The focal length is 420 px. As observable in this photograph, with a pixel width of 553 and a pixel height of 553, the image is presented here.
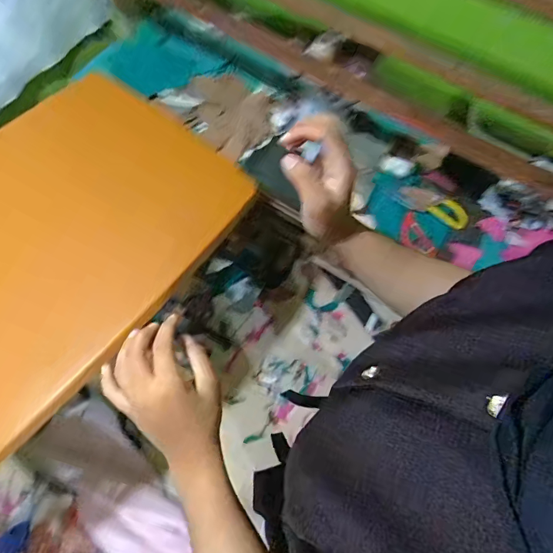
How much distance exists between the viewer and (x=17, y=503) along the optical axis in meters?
1.22

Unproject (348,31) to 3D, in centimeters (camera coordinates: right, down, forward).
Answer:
(14.3, -49.0, 83.5)

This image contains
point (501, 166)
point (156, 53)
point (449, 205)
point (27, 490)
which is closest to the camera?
point (501, 166)

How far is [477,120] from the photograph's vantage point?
915 mm

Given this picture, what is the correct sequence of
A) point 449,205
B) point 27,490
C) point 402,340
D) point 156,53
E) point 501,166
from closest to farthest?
point 402,340, point 501,166, point 449,205, point 156,53, point 27,490

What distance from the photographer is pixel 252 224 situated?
1.49 meters

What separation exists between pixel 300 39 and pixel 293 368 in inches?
38.26

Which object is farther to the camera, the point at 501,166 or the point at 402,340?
the point at 501,166

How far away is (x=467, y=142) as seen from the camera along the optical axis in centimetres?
67.8

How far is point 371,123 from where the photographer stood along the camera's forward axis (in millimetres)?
959

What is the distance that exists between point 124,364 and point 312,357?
3.547ft

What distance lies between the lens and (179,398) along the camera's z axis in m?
0.36

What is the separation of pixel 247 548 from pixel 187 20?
1.14 meters

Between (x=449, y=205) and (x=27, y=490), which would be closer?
(x=449, y=205)

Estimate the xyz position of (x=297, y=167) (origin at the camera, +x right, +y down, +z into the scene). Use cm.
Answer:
(1.7, -9.1, 34.9)

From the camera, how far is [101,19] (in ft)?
3.34

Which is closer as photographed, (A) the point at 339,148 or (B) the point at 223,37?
(A) the point at 339,148

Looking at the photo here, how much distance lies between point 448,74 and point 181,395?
79.9 cm

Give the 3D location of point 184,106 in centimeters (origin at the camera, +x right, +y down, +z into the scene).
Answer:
(-22.5, -41.5, 102.0)

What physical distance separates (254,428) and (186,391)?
3.319 feet

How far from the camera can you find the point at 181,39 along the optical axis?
1.08 metres

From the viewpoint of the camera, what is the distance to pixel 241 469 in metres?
1.23

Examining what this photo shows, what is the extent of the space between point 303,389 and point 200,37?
105.5cm
